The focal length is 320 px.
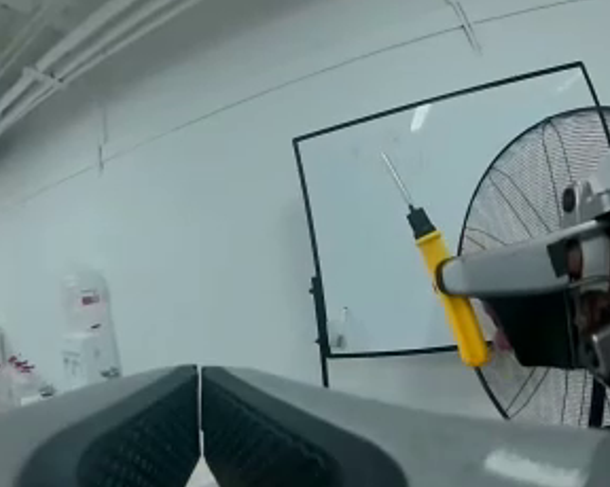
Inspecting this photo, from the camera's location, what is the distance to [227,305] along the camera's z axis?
1.744 metres

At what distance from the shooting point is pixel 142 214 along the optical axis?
1881 millimetres

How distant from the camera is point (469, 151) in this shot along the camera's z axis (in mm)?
1125

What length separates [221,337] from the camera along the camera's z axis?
5.791 feet

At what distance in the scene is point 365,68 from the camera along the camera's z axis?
4.913ft

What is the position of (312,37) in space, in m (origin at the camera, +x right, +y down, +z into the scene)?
(0.100, -1.091, 1.551)

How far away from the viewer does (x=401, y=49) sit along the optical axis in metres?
1.450

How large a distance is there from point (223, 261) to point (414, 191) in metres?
1.049

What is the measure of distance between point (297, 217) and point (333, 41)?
93.9cm

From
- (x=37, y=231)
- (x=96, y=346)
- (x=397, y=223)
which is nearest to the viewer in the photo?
(x=397, y=223)

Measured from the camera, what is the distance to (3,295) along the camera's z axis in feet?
8.051

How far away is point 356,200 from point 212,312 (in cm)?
105.4

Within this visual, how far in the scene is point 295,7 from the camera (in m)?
1.560

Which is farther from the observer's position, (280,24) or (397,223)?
(280,24)

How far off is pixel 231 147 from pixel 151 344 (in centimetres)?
137.6

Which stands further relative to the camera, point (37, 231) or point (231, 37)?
point (37, 231)

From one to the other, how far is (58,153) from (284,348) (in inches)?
95.76

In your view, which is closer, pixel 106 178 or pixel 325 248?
pixel 325 248

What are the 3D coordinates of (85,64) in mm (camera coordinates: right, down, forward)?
(-1388, -1210, 1568)

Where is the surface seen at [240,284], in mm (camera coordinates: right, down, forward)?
(-340, 229, 1721)

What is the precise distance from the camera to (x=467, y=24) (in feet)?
4.421

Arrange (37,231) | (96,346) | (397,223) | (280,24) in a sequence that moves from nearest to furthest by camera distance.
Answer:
(397,223), (280,24), (96,346), (37,231)

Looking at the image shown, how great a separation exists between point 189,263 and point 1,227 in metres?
2.684
